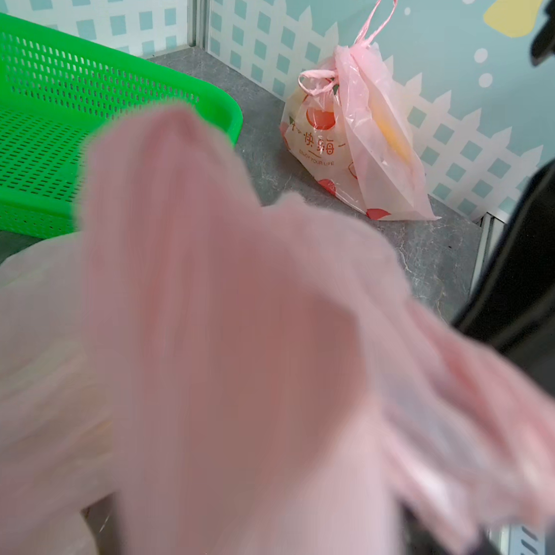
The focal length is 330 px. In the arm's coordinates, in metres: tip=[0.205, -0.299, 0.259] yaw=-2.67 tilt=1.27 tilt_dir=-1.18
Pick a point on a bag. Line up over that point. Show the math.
Bag: at (345, 128)
Spot straight below the gripper: (240, 544)
Error right in the picture ≈ 0.061 m
Error up in the picture ≈ 0.415 m
Picture right, in the arm's axes = (cos(yaw), sin(yaw)) = (cos(-2.67), sin(-2.67)) = (-0.891, -0.454)
Picture up, in the arm's axes = (-sin(yaw), cos(yaw)) = (0.454, -0.891)
Move = error right · picture right + error up · picture up = 0.061 · (-0.891, -0.454) + 0.415 · (0.454, -0.891) = (0.134, -0.397) m
Goal = tip + move = (0.205, -0.299) + (0.134, -0.397) = (0.339, -0.696) m
Length of the move = √(0.134² + (-0.397)²) = 0.419 m
Lined up already (within 0.02 m)? 0.419 ≥ 0.02, so no
